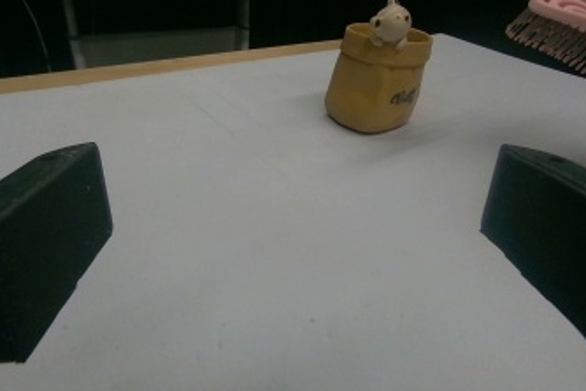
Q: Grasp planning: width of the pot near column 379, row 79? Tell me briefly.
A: Something like 7.3 centimeters.
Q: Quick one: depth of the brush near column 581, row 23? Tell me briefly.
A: 22.8 centimeters, roughly.
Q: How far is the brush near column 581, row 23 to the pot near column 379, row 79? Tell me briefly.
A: About 12.7 centimeters, straight-line.
